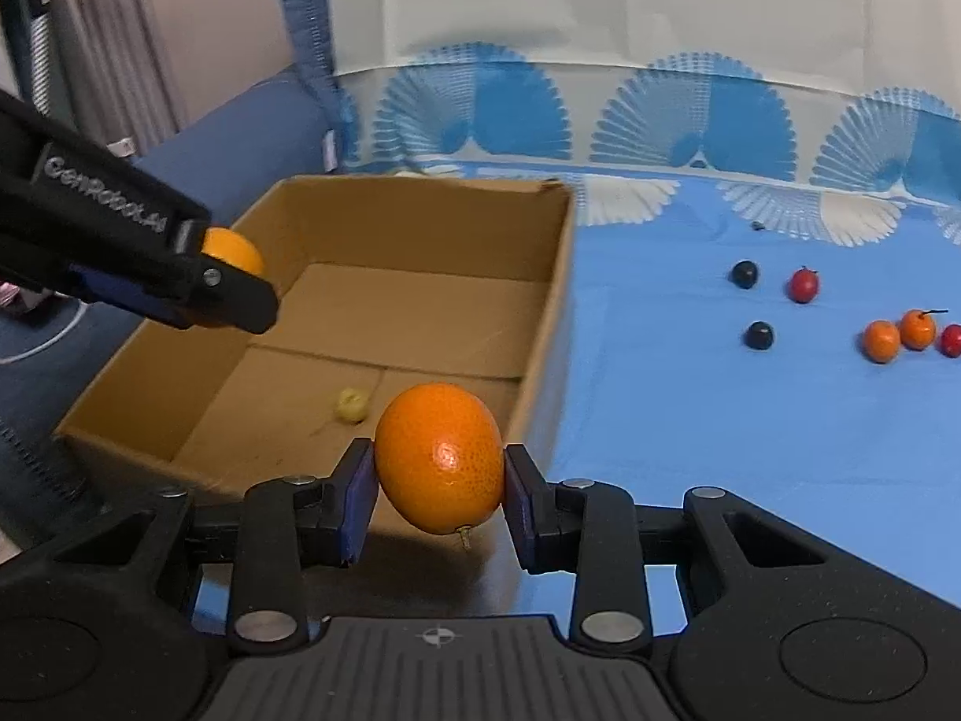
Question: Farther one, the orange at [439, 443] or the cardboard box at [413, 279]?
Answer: cardboard box

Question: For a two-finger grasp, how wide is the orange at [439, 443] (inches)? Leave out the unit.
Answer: 1.1

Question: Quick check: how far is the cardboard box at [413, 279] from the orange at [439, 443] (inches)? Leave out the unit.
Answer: 17.4

